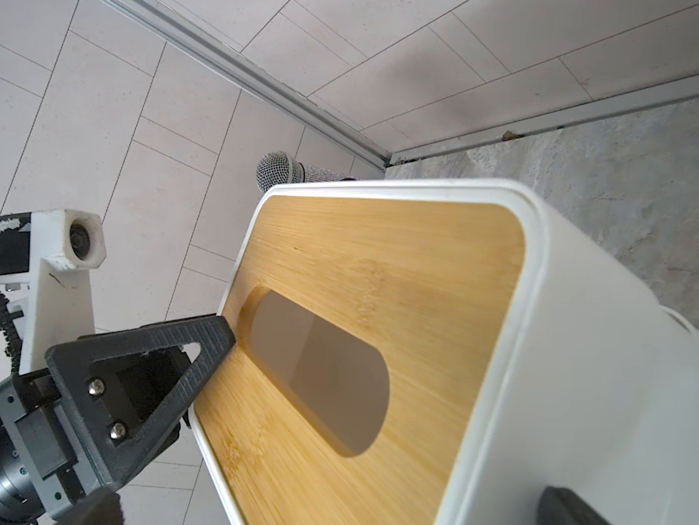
what depth is the point at (320, 517) at
Reply in plain English.

That's 127 mm.

What's the depth of the point at (415, 359) in this frame? Reply in plain English.

That's 113 mm.

Seen from the camera, which is farther off, the point at (696, 205) or the point at (582, 399)? Reply in plain English.

The point at (696, 205) is further away.

